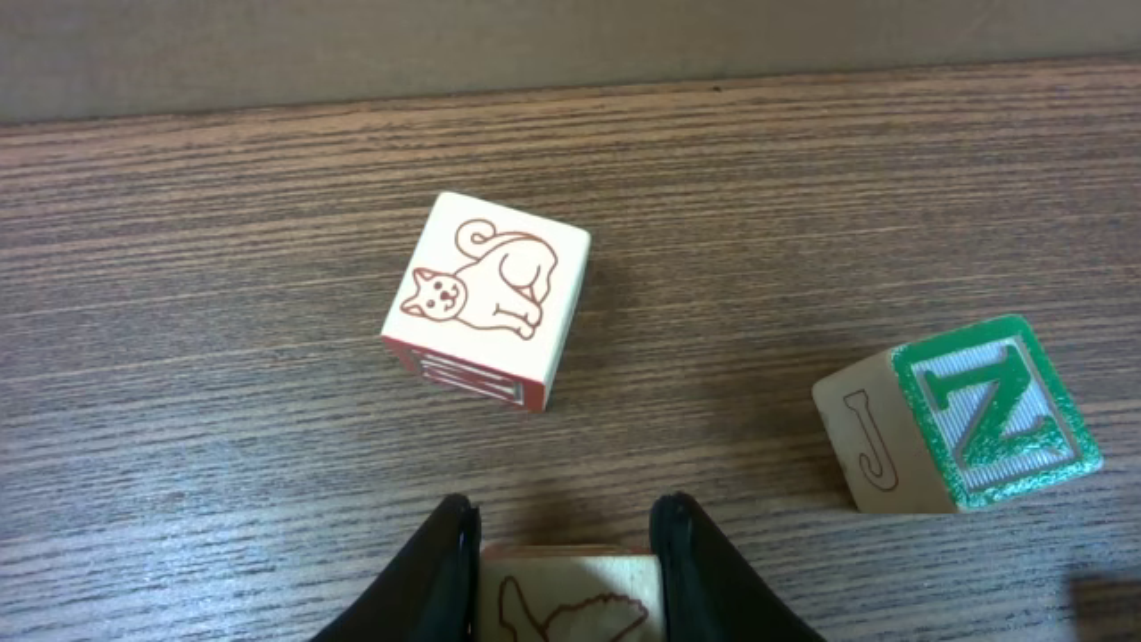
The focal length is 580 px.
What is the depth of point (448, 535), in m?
0.078
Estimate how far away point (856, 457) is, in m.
0.117
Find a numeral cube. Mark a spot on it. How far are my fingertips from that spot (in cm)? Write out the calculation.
Where the fingertips would meet: pixel (566, 527), depth ~ 9.5 cm
Numeral cube: pixel (952, 418), depth ~ 9.8 cm
Ahead = object depth - fingertip depth = 9.8 - 9.5 = 0.3 cm
Right of the fingertips ~ 6.6 cm
Down from the fingertips ~ -1.7 cm
Total distance = sqrt(ahead**2 + right**2 + down**2) = sqrt(0.3**2 + 6.6**2 + (-1.7)**2) = 6.8 cm
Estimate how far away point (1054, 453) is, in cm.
9.7
